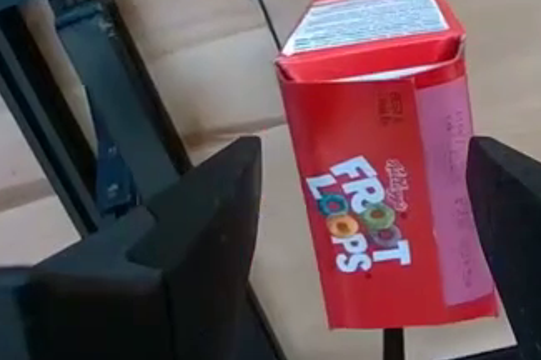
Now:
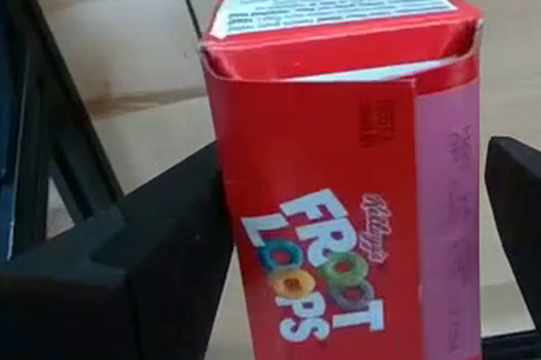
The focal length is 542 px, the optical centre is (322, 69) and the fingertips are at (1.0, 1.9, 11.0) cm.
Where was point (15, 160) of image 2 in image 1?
[136, 187]
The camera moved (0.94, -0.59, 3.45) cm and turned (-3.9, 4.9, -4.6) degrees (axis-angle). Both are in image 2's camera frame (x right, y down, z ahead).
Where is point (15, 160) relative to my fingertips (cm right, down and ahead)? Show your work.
Match in image 1: (136, 187)
Lens distortion: small
Without the rotation = (136, 187) rotated by (3.9, -4.9, 4.6) degrees = (77, 135)
Shift in x = 77 - 15 = 62 px
Pixels from centre = 77 - 322 = -245 px
Depth = (focal length * move right - pixels from centre * move ahead) / shift = (542 * 0.94 - (-245) * 3.45) / 62 = (509.48 - (-845.25)) / 62 = 1354.73 / 62 = 21.9 cm
Right of the camera ≈ -12.6 cm
Down from the camera ≈ 3.7 cm
Offset = (right, down, depth) - fingertips = (-12.6, 3.7, 21.9) - (1.0, 1.9, 11.0) = (-13.6, 1.8, 10.9) cm
Between the fingers? no
